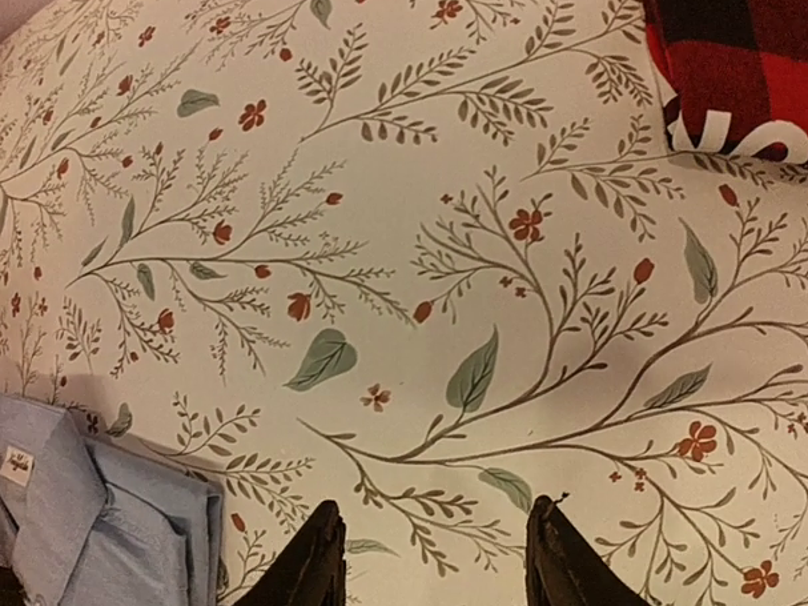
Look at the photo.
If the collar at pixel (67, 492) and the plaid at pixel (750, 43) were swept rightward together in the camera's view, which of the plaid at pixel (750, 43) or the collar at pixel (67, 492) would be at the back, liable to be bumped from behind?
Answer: The collar
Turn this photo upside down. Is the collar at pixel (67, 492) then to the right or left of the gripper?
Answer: Right
